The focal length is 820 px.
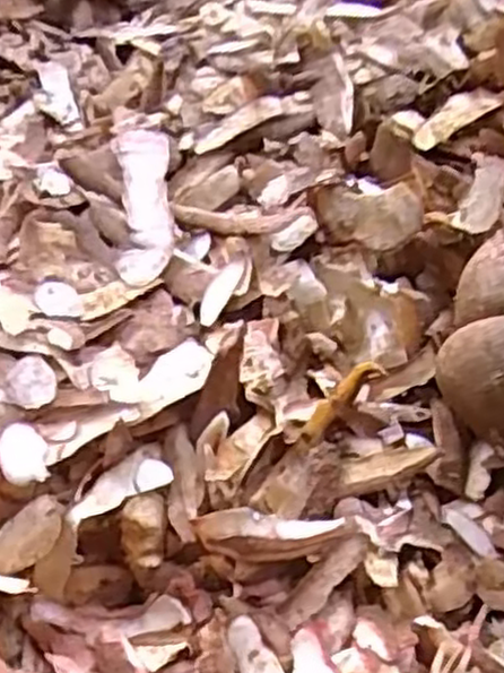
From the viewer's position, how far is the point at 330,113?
2.041 ft

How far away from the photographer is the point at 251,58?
0.656 m

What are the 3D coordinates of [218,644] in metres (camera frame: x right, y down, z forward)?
(-0.020, 0.181, 0.458)

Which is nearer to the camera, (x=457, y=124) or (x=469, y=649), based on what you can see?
(x=469, y=649)

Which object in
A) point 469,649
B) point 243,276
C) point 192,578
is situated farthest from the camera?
point 243,276

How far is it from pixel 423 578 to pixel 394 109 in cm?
33.3

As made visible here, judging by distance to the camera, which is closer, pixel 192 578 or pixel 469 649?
pixel 469 649

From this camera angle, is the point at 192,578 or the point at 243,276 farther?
the point at 243,276

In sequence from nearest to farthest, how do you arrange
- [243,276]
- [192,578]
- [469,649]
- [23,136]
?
[469,649] < [192,578] < [243,276] < [23,136]

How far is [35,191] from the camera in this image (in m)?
0.596

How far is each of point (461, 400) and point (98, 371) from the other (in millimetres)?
224

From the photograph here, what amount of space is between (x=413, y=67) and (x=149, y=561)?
1.298ft

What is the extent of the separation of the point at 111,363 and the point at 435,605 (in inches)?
9.90

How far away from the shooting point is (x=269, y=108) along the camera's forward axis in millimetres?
631

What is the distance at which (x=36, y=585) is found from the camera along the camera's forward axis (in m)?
0.473

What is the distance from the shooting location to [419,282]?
0.549 meters

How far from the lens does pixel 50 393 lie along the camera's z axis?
50.6 centimetres

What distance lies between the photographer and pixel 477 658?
1.402 ft

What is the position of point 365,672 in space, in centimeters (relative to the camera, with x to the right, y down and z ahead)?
(6.5, 19.2, 44.3)

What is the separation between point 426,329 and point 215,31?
0.963 ft

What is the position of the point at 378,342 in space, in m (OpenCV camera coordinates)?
(0.082, 0.007, 0.547)

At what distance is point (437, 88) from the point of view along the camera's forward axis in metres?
0.632

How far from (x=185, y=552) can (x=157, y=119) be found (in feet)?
1.064
